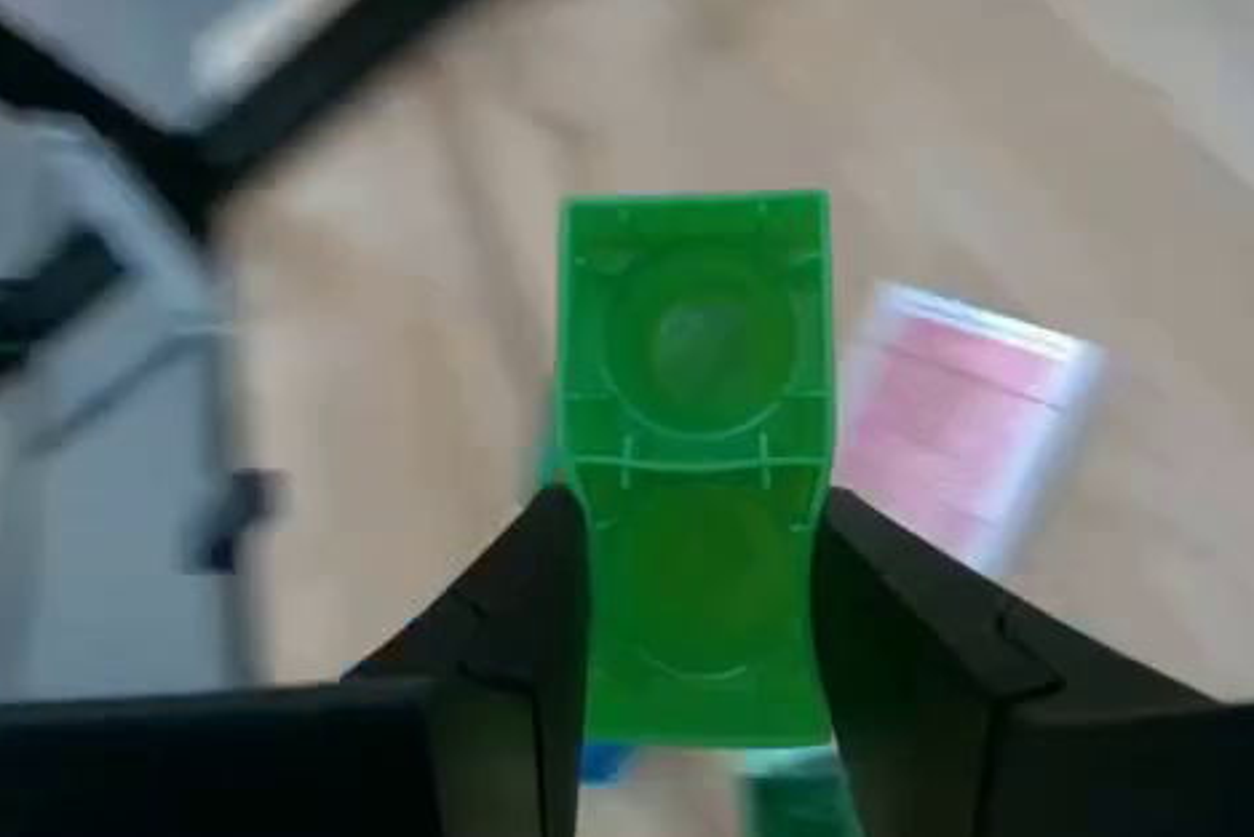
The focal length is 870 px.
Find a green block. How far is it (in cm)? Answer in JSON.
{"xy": [699, 407], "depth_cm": 9.9}
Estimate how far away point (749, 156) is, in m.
0.360
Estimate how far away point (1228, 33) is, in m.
0.280
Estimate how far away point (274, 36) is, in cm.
58.8
